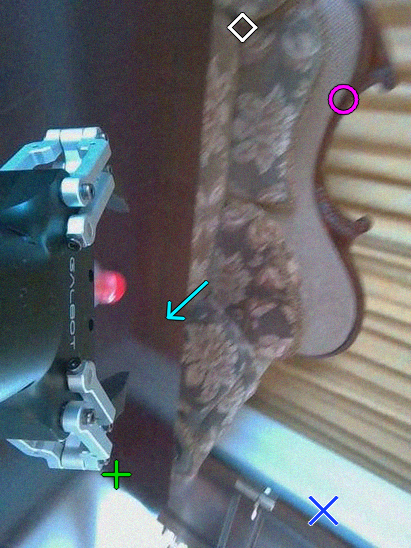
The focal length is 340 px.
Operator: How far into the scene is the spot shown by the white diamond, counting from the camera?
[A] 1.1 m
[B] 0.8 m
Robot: [A] 1.1 m
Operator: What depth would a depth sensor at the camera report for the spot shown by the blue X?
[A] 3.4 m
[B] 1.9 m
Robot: [B] 1.9 m
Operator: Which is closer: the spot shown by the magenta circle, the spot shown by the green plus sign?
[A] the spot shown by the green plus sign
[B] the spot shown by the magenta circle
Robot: [A] the spot shown by the green plus sign
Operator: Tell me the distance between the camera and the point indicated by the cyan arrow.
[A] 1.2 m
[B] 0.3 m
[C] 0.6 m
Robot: [C] 0.6 m
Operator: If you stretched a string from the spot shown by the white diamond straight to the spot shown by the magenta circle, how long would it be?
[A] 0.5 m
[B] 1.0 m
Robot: [A] 0.5 m
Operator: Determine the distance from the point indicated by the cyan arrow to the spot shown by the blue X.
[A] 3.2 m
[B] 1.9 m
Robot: [B] 1.9 m
